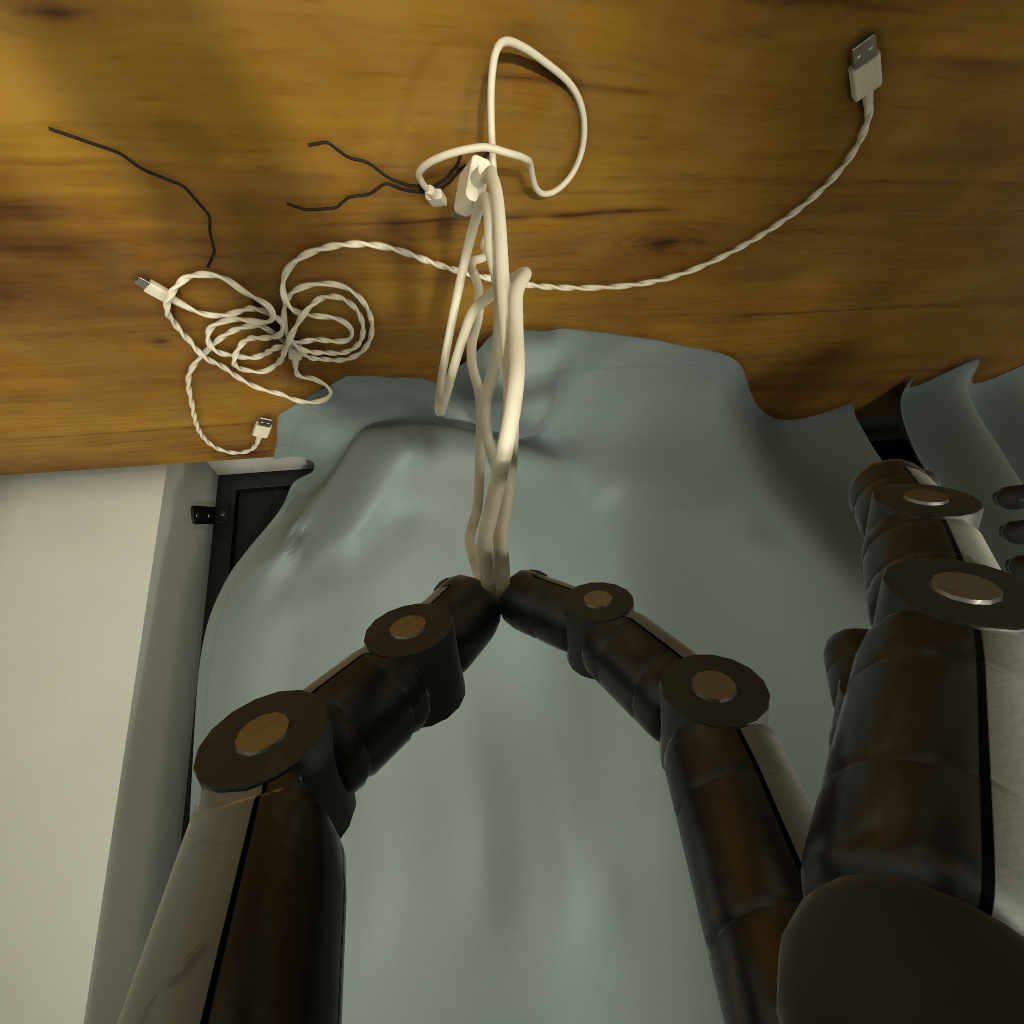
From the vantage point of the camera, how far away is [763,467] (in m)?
0.61

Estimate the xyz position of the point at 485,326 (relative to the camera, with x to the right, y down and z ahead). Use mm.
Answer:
(-24, -170, 463)

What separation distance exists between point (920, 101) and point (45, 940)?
89.9 centimetres

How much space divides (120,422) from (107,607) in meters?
0.19

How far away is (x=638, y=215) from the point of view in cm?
38.2

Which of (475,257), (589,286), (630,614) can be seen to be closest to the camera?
(630,614)

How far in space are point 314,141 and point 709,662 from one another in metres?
0.36

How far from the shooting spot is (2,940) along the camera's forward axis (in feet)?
1.33

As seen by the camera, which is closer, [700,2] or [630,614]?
[630,614]

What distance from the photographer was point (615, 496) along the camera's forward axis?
1.966ft

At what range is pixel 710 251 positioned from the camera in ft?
1.39

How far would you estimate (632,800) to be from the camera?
1.483 ft

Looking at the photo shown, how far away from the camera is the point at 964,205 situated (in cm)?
41.7

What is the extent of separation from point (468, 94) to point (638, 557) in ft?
1.45

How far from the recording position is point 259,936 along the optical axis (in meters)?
0.06

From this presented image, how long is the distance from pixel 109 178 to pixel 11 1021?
2.018 feet

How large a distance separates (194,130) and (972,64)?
0.48 meters

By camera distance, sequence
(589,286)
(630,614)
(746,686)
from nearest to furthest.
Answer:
(746,686) < (630,614) < (589,286)

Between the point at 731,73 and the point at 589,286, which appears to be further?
the point at 589,286

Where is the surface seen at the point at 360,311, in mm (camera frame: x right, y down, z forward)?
(-128, -169, 427)

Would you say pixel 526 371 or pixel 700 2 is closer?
pixel 700 2

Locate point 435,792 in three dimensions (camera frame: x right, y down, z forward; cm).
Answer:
(-6.2, 22.7, 41.0)

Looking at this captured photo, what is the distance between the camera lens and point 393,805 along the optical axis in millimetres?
406
